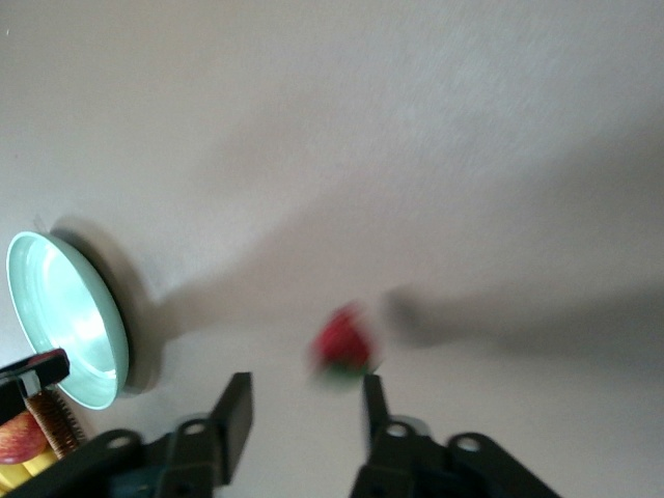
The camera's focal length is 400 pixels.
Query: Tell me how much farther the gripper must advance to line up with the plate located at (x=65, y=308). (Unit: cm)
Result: 28.7 cm
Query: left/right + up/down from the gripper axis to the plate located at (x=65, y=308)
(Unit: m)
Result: 0.291 m to the left, 0.039 m down
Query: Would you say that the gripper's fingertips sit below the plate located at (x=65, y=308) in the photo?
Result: yes
